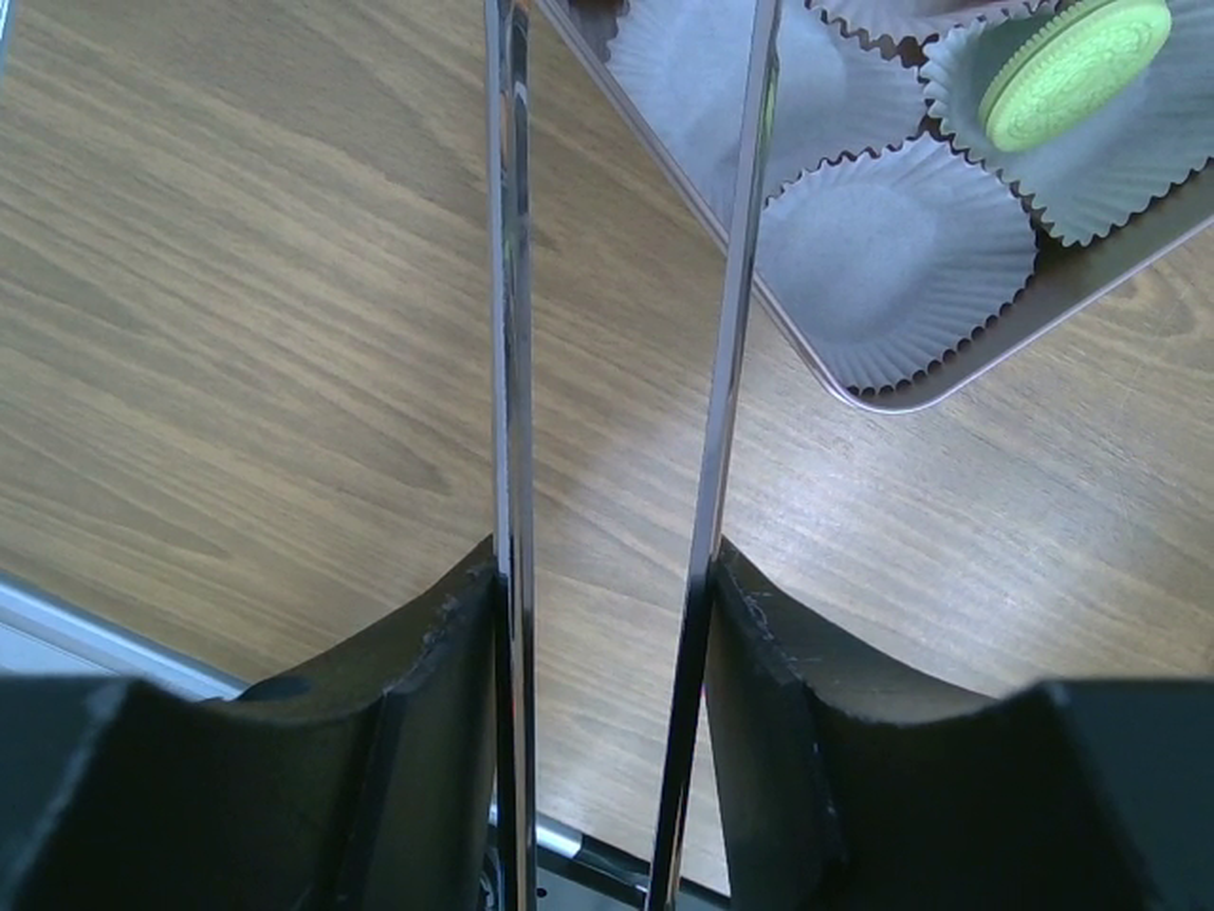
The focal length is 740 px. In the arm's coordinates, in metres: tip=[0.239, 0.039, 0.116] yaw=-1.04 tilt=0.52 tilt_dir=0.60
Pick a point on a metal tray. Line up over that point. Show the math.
Metal tray: pixel (1072, 276)
Going straight down, the gripper lands at: (621, 401)
Gap right in the picture ≈ 0.119 m
Gap up in the picture ≈ 0.046 m
Picture right, in the arm's axes = (cos(yaw), sin(yaw)) = (cos(-1.04), sin(-1.04)) = (0.506, -0.862)
Picture up, in the arm's axes = (-sin(yaw), cos(yaw)) = (0.862, 0.506)
Move = gap right × picture right + gap up × picture up = 0.119 × (0.506, -0.862) + 0.046 × (0.862, 0.506) = (0.100, -0.079) m
Goal = tip + move = (0.239, 0.039) + (0.100, -0.079) = (0.339, -0.040) m
Length of the move = √(0.100² + (-0.079)²) = 0.127 m
Lined up before the move (within 0.02 m)? 0.127 ≥ 0.02, so no
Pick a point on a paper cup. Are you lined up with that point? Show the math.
Paper cup: pixel (892, 251)
Going straight down, the gripper lands at: (621, 401)
Gap right in the picture ≈ 0.081 m
Gap up in the picture ≈ 0.050 m
Picture right, in the arm's axes = (cos(yaw), sin(yaw)) = (cos(-1.04), sin(-1.04)) = (0.506, -0.862)
Picture up, in the arm's axes = (-sin(yaw), cos(yaw)) = (0.862, 0.506)
Move = gap right × picture right + gap up × picture up = 0.081 × (0.506, -0.862) + 0.050 × (0.862, 0.506) = (0.084, -0.045) m
Goal = tip + move = (0.239, 0.039) + (0.084, -0.045) = (0.323, -0.006) m
Length of the move = √(0.084² + (-0.045)²) = 0.095 m
Lined up (within 0.02 m)? 0.095 ≥ 0.02, so no
